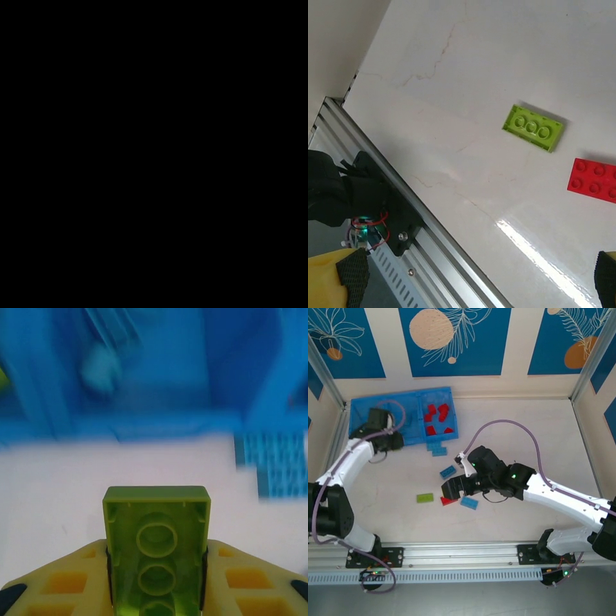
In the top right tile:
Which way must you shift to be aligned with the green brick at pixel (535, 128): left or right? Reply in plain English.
Easy: right.
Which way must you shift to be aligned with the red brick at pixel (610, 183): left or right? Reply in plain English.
Easy: right.
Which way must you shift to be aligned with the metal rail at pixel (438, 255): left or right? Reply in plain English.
Easy: left.
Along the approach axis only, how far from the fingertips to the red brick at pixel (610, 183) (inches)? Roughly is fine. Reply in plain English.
About 5in along the axis.
